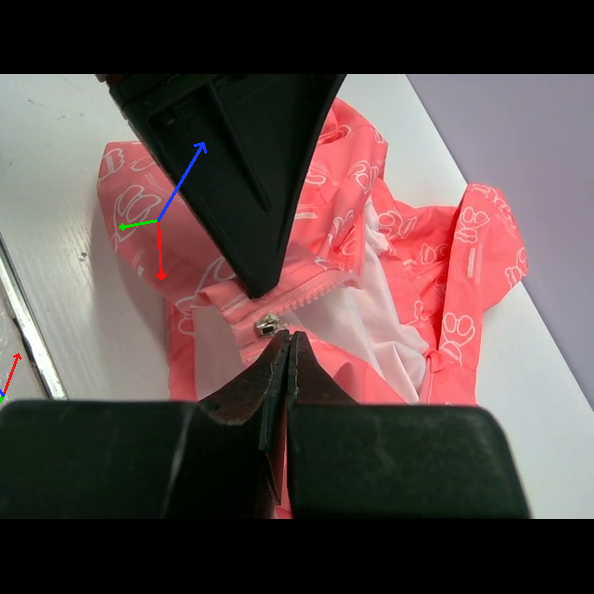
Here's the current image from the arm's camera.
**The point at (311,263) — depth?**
0.178m

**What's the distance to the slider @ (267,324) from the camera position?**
0.166m

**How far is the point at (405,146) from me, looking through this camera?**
0.606m

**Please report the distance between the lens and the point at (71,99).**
0.328m

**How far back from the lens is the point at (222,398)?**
0.080m

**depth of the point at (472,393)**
0.415m

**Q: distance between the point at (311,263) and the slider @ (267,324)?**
0.037m

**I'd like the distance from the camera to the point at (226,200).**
0.126m

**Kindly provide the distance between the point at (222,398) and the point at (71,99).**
0.373m

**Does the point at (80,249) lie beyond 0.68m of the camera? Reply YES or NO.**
NO

